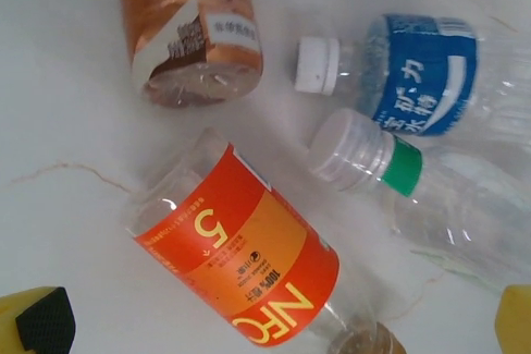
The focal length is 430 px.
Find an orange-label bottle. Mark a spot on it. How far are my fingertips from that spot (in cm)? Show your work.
Where the fingertips would meet: at (283, 308), depth ≈ 9.4 cm
Orange-label bottle: at (235, 242), depth ≈ 16.5 cm
Ahead = object depth - fingertip depth = 16.5 - 9.4 = 7.1 cm
Right of the fingertips ≈ -1.7 cm
Down from the fingertips ≈ 0.1 cm
Distance = √(ahead² + right² + down²) = √(7.1² + (-1.7)² + 0.1²) = 7.3 cm
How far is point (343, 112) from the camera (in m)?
0.214
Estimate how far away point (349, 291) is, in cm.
24.0
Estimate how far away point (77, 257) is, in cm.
20.3
